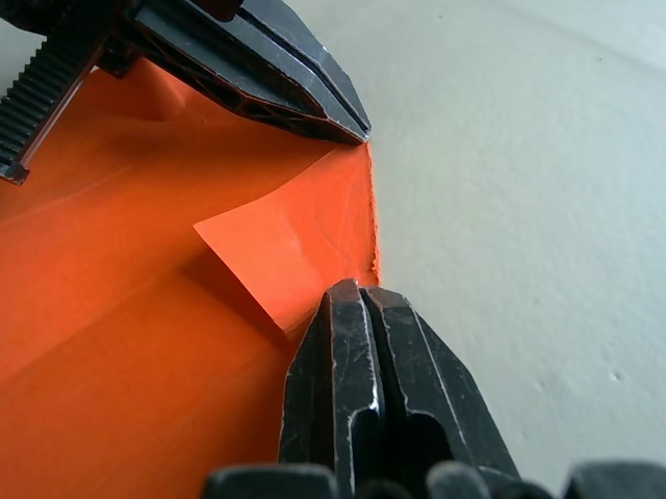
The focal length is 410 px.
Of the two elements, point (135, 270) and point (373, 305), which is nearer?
point (373, 305)

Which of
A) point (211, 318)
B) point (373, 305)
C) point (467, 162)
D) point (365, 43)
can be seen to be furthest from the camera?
point (365, 43)

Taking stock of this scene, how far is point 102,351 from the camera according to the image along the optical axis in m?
0.10

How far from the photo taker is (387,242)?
0.381ft

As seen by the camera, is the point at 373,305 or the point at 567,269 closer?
the point at 373,305

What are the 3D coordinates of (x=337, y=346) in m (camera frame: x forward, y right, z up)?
(0.068, 0.001, -0.017)

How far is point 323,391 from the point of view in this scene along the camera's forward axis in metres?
0.06

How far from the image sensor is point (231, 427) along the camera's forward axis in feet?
0.29

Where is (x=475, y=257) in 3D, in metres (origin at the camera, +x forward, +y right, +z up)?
(0.110, 0.038, -0.003)

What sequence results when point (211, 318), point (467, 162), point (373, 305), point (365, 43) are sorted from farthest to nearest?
1. point (365, 43)
2. point (467, 162)
3. point (211, 318)
4. point (373, 305)

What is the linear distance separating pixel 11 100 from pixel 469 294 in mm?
127

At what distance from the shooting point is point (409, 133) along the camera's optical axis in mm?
135

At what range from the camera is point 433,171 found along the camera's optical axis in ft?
0.42

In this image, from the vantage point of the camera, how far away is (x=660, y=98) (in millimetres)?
135

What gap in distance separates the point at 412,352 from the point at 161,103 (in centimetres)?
11.9

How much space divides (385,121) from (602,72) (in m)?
0.08

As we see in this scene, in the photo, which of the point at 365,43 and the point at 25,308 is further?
the point at 365,43

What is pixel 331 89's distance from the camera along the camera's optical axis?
11.9 centimetres

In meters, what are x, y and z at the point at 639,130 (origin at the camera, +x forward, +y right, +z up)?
(0.128, 0.097, 0.037)

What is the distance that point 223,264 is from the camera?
0.11m

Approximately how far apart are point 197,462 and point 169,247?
5.6 centimetres

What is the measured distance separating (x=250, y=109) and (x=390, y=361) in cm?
8.8

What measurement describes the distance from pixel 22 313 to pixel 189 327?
47 millimetres
